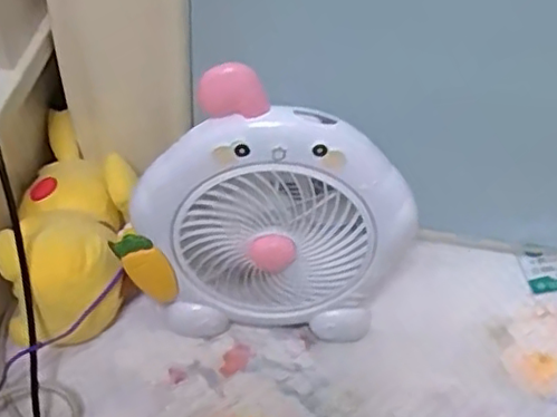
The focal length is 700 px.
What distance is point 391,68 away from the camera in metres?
0.95

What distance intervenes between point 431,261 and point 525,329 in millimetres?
123

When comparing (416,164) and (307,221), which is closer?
(307,221)

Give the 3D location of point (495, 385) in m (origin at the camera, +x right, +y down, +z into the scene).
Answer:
(0.222, 0.182, 0.718)

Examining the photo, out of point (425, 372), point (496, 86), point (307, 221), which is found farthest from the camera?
point (496, 86)

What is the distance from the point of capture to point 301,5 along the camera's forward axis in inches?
31.74

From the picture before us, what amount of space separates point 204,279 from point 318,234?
12.9cm

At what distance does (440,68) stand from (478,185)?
0.21 m

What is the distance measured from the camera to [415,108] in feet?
3.28

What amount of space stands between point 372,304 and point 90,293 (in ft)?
0.98

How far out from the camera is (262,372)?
71.5cm

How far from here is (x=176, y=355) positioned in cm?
71.9

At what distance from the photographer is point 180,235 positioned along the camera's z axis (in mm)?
661

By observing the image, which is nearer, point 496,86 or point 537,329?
point 537,329

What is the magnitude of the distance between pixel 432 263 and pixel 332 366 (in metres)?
0.17

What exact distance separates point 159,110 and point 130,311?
243 millimetres

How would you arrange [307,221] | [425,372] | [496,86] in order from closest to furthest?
[307,221], [425,372], [496,86]

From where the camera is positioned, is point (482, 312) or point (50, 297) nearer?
point (50, 297)

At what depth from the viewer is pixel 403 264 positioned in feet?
2.59

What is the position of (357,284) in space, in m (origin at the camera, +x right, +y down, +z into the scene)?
(0.079, 0.076, 0.697)

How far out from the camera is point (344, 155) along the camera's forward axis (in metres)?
0.60

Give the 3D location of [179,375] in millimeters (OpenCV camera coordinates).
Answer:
(-99, 167, 701)

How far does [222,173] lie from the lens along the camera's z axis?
61.4 cm
